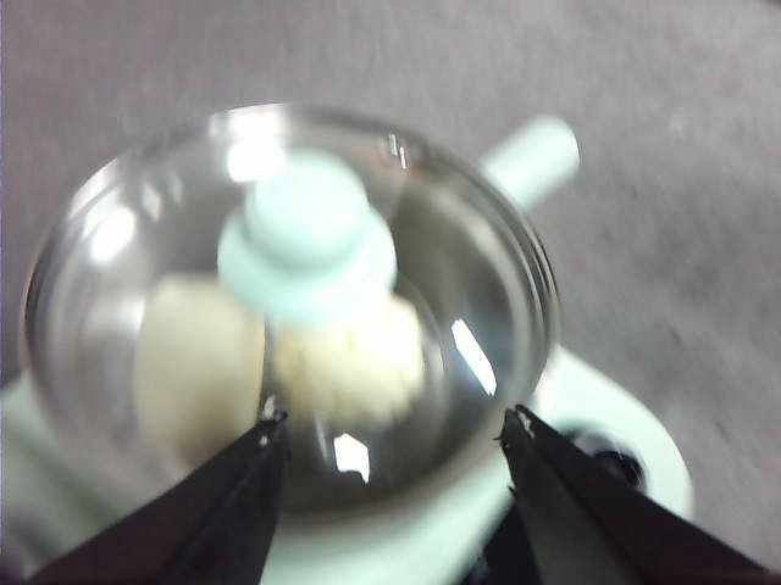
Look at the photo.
what's the in-plane offset to the green knob near (306, 238) from the tool tip's line
Round it. The in-plane displacement between the gripper axis and the green knob near (306, 238) amounts to 2 centimeters to the left and 4 centimeters up.
How far ahead along the tool axis is the green knob near (306, 238) from the TCP? Round it. The approach-axis offset between the TCP and the green knob near (306, 238) is 3 centimeters.
